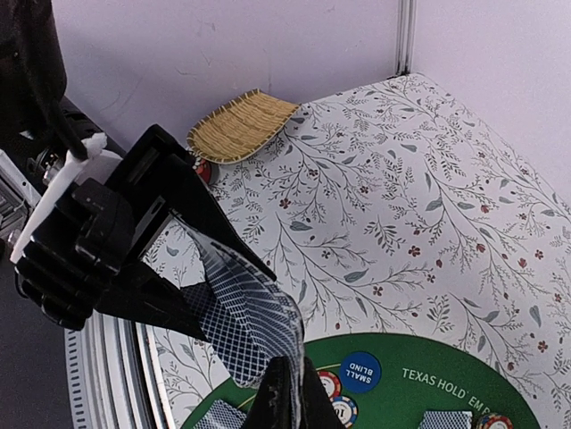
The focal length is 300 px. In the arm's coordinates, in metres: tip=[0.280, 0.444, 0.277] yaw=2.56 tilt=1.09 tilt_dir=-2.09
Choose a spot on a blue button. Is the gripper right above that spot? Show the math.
Blue button: at (359, 371)
Spot straight below the gripper: (320, 398)
Offset right in the image ≈ 0.047 m
Offset up in the image ≈ 0.027 m
Image right, in the arm's axes = (cos(yaw), sin(yaw)) = (cos(2.56), sin(2.56)) = (-0.836, 0.549)
Image up, in the arm's axes = (-sin(yaw), cos(yaw)) = (-0.549, -0.836)
Move = offset right * image right + offset up * image up = 0.047 * (-0.836, 0.549) + 0.027 * (-0.549, -0.836) = (-0.054, 0.003) m
New position = tip + move = (0.280, 0.444) + (-0.054, 0.003) = (0.226, 0.447) m
Distance to move = sqrt((-0.054)^2 + 0.003^2) = 0.054 m
Lined up (within 0.02 m)? 0.054 >= 0.02, so no
